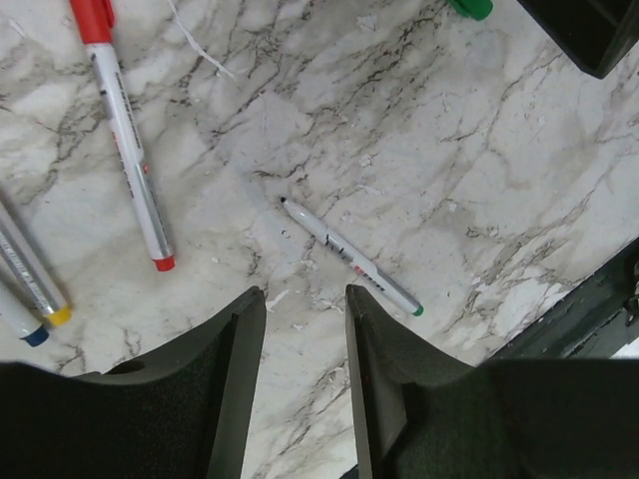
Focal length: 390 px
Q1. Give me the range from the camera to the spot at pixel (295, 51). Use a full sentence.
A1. The z-distance from the camera to the spot at pixel (295, 51) is 18.5 centimetres.

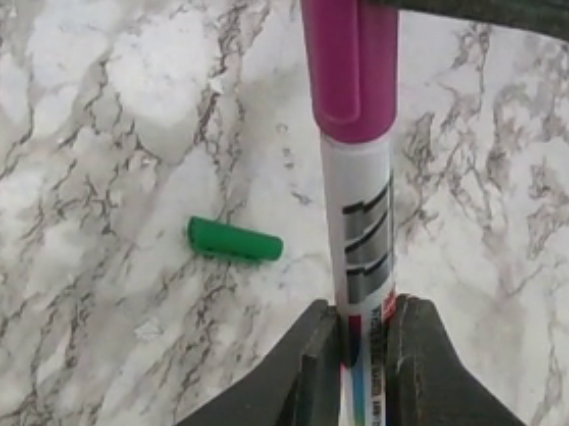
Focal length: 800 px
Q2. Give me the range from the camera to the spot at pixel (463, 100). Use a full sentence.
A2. The z-distance from the camera to the spot at pixel (463, 100) is 46.4 centimetres.

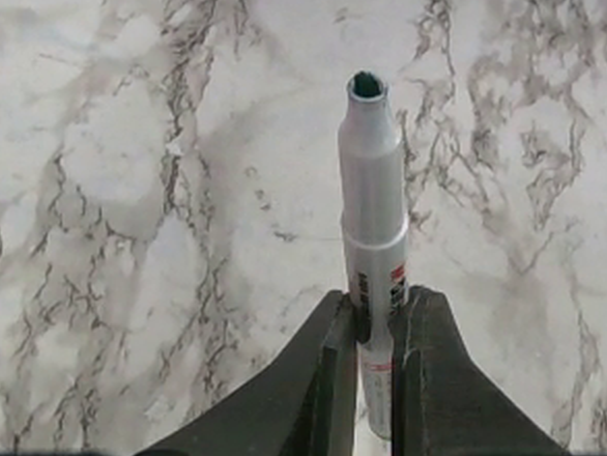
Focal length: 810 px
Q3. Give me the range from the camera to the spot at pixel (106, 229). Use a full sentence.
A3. The z-distance from the camera to the spot at pixel (106, 229) is 36.4 centimetres.

